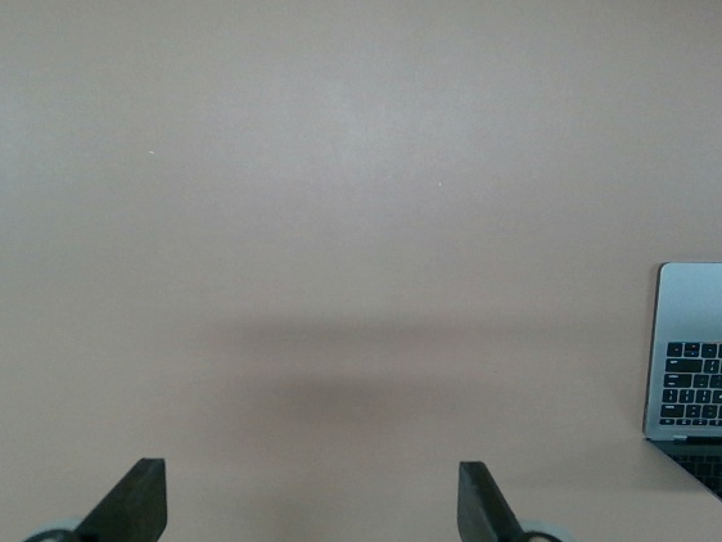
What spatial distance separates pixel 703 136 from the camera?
0.551m

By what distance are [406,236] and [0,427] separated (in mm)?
557

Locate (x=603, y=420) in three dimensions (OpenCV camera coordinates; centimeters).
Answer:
(28.6, 17.7, 59.0)

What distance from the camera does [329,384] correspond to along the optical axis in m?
0.589

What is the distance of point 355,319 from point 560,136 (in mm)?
304

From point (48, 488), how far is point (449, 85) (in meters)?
0.691

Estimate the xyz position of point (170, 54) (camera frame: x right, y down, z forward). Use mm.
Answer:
(-211, -239, 547)

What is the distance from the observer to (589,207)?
56.1 cm

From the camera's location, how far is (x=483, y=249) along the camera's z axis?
1.864 feet

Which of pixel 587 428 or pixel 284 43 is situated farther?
pixel 587 428

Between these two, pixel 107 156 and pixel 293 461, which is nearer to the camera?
pixel 107 156

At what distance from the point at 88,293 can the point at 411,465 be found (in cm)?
44.0

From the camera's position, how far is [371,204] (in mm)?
564

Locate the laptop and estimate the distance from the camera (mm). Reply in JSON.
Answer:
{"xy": [702, 355], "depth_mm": 573}

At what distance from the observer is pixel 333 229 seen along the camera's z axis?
1.861ft

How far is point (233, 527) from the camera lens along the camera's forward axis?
61.3 cm

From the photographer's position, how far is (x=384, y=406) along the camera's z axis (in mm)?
591
